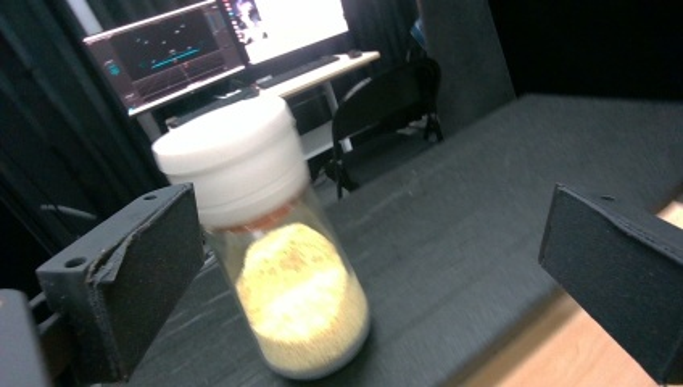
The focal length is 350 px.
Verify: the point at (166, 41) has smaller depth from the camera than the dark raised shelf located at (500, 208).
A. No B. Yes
A.
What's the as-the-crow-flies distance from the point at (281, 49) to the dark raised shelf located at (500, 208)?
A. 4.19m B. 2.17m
B.
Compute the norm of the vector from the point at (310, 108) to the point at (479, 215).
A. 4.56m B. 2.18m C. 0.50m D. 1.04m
B.
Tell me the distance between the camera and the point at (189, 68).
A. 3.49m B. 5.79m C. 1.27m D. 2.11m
D.
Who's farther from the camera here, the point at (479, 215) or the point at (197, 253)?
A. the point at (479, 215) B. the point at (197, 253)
A.
